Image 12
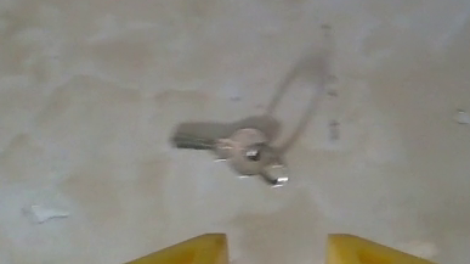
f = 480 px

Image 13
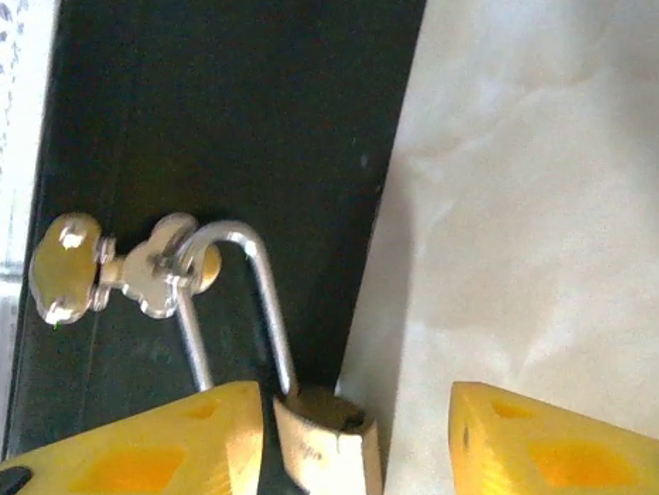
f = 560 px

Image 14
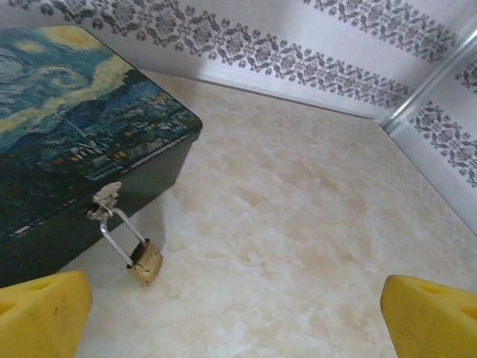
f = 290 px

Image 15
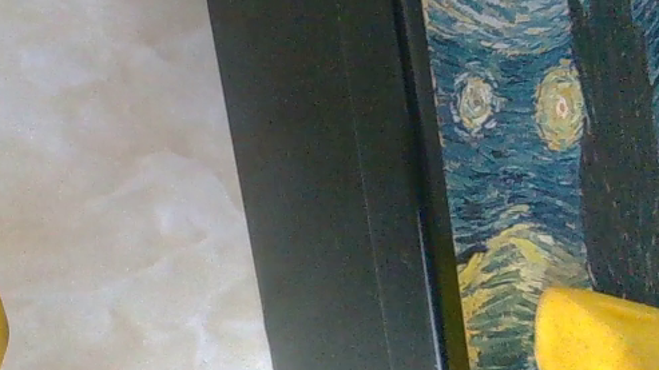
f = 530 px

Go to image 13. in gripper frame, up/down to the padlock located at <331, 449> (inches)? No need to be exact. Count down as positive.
2
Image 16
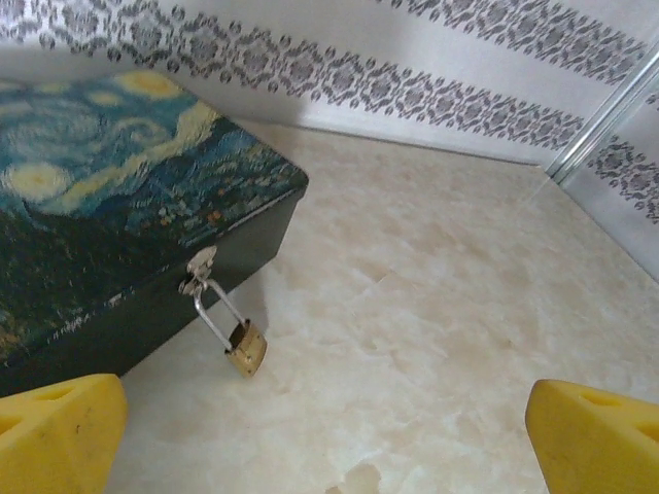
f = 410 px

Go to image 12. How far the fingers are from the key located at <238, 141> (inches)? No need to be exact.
3
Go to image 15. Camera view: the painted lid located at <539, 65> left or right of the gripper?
right
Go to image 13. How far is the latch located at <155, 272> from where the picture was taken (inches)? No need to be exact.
5
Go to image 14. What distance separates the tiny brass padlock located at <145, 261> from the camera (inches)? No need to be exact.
9
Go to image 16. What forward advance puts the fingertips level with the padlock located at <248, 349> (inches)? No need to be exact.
6
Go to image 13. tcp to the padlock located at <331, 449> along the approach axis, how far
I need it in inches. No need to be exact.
1
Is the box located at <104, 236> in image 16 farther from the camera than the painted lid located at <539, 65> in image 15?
yes
